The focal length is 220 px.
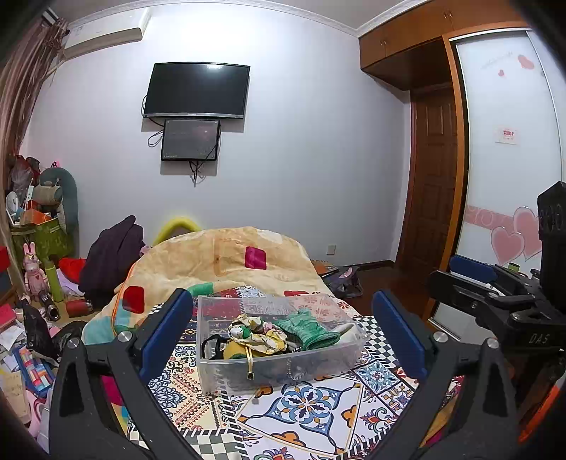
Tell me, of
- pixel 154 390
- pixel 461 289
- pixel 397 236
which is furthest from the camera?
pixel 397 236

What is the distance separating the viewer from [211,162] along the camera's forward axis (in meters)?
1.447

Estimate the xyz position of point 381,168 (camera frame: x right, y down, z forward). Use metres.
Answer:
(0.981, -0.597, 1.964)

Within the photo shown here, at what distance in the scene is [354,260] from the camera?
2.129 metres

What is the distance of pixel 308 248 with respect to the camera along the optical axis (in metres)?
1.896

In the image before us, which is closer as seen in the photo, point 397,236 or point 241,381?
point 241,381

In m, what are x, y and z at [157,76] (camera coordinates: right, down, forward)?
(-0.884, -1.062, 1.056)

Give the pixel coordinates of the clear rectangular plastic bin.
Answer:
(279, 366)

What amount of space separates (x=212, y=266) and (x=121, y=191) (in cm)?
114.2

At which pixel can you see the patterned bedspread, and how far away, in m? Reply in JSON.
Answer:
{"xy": [304, 406], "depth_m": 0.227}

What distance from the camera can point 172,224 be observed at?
1.429 m

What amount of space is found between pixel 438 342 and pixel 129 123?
70.60 inches

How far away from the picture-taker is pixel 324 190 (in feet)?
5.927

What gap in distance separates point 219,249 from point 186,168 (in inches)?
36.13

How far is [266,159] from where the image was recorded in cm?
157.6

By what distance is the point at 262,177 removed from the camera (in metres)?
1.603

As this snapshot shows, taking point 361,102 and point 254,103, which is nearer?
point 254,103

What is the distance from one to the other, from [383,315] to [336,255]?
1.981 metres

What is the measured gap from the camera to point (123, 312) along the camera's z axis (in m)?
0.481
